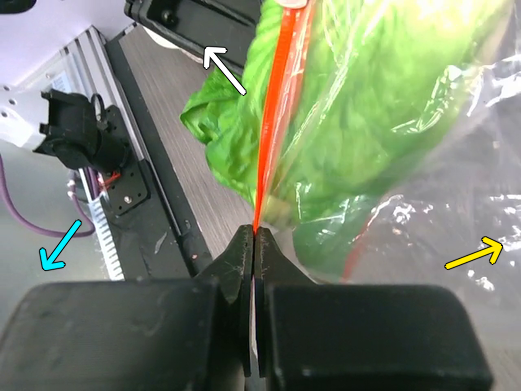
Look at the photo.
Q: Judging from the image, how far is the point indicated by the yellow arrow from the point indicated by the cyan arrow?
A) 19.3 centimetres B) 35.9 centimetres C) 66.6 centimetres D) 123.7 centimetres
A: C) 66.6 centimetres
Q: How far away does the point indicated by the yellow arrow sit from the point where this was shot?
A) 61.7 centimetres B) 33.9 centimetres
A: B) 33.9 centimetres
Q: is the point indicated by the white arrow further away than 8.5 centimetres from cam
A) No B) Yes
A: B) Yes
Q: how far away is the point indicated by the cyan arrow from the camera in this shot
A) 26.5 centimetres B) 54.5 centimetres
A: B) 54.5 centimetres
